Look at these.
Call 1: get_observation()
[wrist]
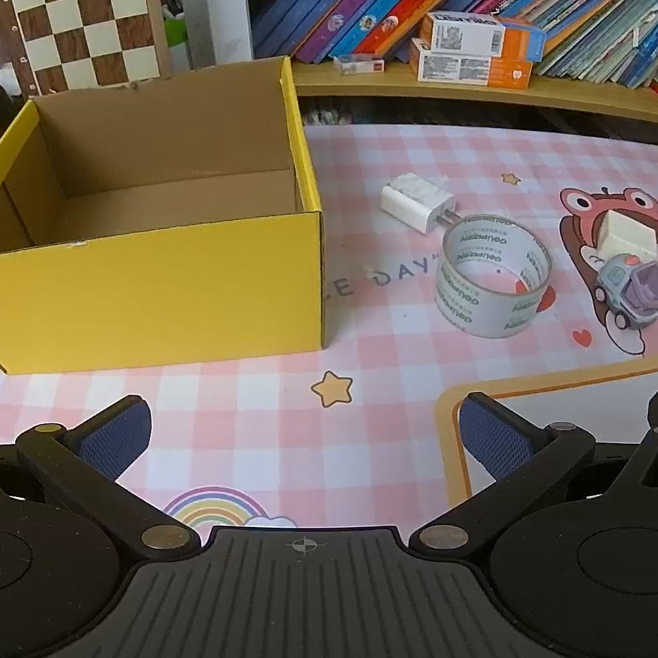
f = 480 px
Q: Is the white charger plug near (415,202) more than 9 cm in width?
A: No
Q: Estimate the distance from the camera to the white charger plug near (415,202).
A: 37.6 cm
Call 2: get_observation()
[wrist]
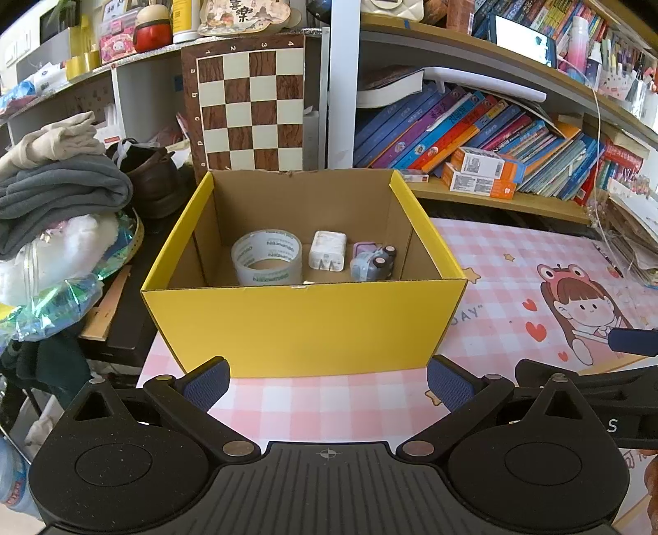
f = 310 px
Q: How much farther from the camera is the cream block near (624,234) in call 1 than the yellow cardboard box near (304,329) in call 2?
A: 11.6 cm
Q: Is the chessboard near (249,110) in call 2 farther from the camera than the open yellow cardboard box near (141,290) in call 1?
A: Yes
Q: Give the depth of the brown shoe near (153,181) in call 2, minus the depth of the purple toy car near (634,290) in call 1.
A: 5.6 cm
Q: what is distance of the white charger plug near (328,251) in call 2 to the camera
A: 37.4 cm
